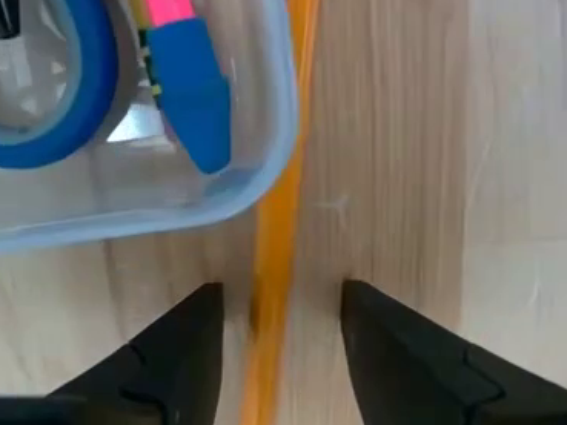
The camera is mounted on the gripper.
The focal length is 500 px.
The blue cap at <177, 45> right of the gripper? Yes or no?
No

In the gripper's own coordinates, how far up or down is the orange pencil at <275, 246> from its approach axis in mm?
Up 15 mm

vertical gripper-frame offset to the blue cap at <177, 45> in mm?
Up 54 mm

